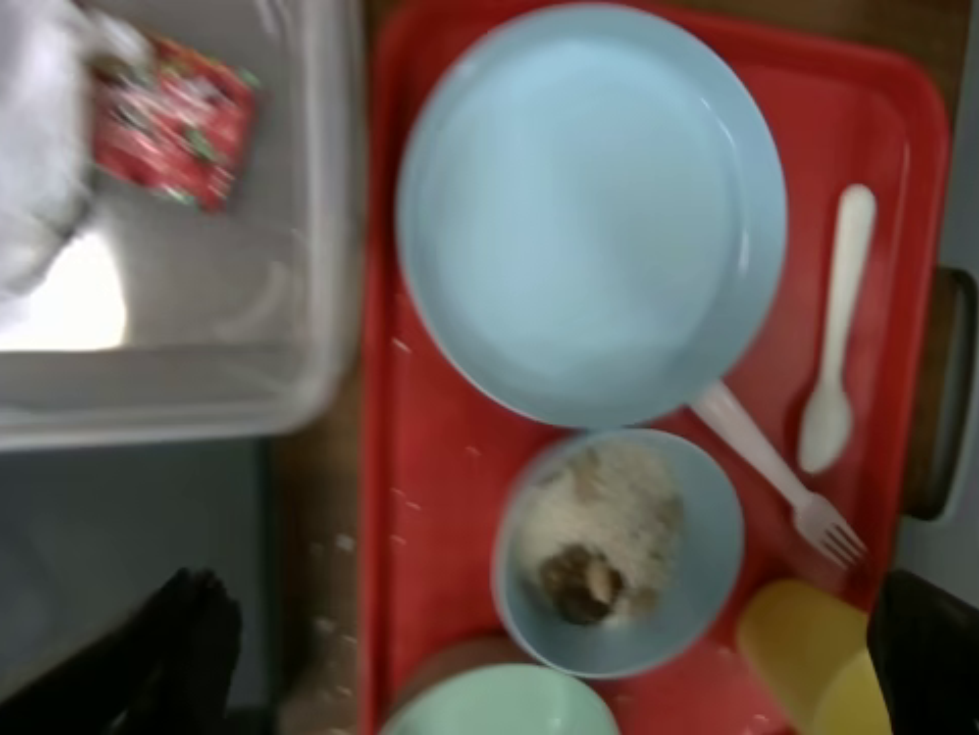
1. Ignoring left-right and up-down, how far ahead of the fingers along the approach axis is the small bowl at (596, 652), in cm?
The fingertips would draw even with the small bowl at (596, 652) after a forward move of 15.3 centimeters.
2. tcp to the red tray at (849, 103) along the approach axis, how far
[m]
Only counting the approach direction, the red tray at (849, 103) is forward of the fingertip plane by 0.300 meters.
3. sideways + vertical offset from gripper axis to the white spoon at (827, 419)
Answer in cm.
Aligning the claw with the white spoon at (827, 419) in the gripper's frame takes 15.0 centimeters to the right and 11.3 centimeters down.
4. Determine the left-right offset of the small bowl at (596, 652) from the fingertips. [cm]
Centering the tool tip on the small bowl at (596, 652) calls for a sideways translation of 2.0 centimeters to the right.
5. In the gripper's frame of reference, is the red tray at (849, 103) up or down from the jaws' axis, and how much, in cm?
The up/down offset of the red tray at (849, 103) from the tool axis, in the gripper frame, is 4.6 centimeters up.
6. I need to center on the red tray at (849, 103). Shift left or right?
The lateral correction needed for the red tray at (849, 103) is to the right.
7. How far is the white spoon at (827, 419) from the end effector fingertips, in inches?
The gap from the gripper tips to the white spoon at (827, 419) is around 12.2 inches.
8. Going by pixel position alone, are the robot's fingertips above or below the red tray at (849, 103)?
In the picture, the robot's fingertips are below the red tray at (849, 103).
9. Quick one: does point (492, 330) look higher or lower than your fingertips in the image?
Point (492, 330) is higher in the image.
